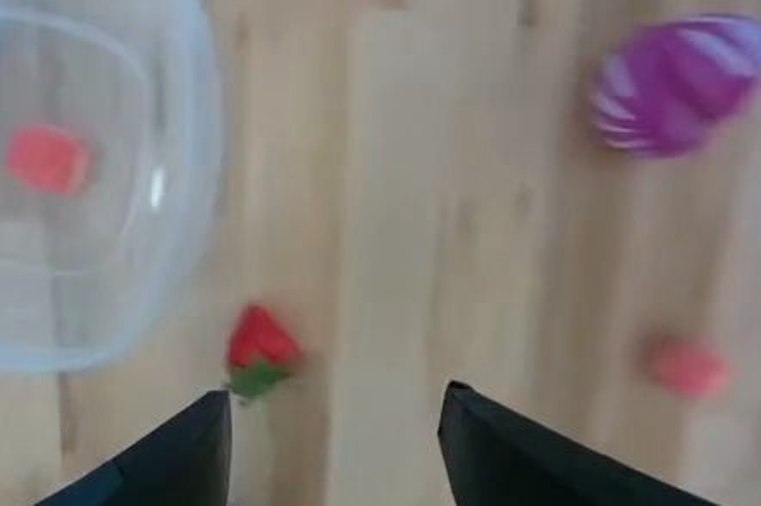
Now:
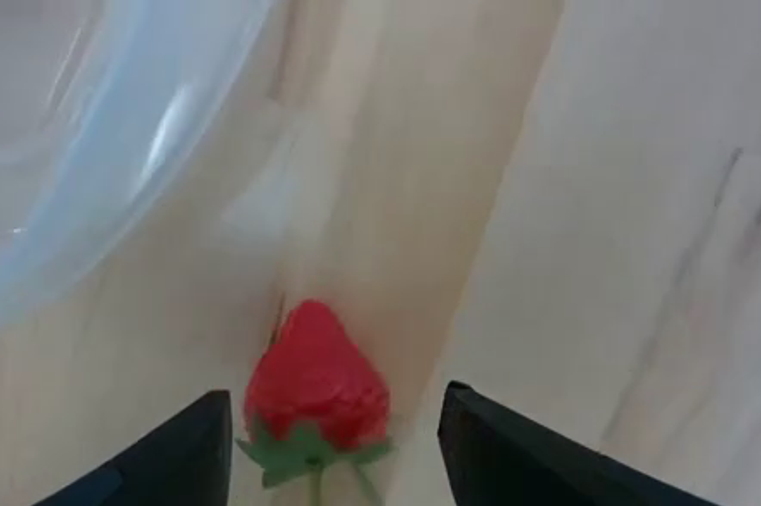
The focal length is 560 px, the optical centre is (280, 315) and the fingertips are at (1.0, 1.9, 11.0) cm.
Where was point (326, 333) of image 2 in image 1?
[260, 319]
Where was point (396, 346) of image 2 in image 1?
[298, 319]
